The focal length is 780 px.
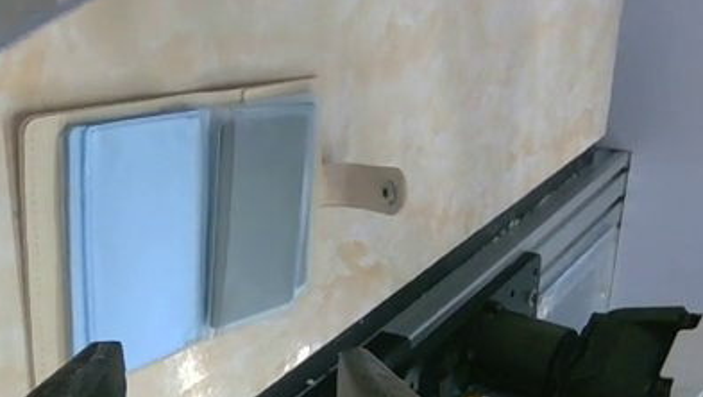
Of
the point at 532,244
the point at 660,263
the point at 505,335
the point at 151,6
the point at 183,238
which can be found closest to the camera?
the point at 151,6

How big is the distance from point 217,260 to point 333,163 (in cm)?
8.7

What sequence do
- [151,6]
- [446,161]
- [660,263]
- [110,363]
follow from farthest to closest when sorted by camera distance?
[660,263], [446,161], [151,6], [110,363]

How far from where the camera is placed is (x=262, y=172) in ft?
1.06

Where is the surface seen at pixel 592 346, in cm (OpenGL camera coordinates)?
(14.3, -9.0, -48.8)

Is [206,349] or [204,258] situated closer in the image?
[204,258]

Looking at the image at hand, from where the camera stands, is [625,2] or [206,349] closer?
[206,349]

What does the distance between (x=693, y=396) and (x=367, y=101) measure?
0.23 meters

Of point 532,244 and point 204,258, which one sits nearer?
point 204,258

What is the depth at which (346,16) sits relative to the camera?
0.37m

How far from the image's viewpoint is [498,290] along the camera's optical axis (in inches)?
22.53

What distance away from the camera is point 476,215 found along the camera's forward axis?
0.53 meters

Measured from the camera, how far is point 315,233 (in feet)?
1.25

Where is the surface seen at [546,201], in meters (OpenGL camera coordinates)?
(0.151, -0.004, -0.647)

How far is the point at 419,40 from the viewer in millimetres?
424

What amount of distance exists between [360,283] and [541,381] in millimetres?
154

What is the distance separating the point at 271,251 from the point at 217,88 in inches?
3.00

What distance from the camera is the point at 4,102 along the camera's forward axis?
0.23 m

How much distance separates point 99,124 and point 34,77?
1.02 inches

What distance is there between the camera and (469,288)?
541 millimetres

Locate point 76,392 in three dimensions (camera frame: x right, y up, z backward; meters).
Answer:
(-0.041, -0.029, -0.107)

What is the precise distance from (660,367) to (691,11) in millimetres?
375

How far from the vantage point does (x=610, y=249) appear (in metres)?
0.81
